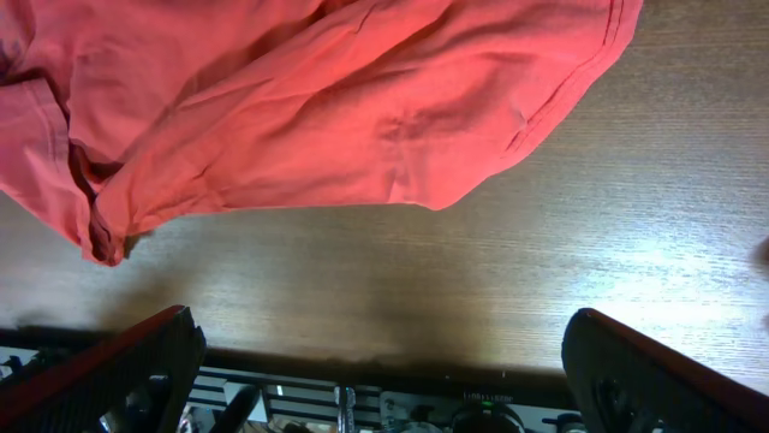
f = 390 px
- the hem lateral position vs fingertips: 4.6 inches right
- estimated depth of the hem: 10.9 inches
- EE-frame vertical error the hem: 0.8 inches up
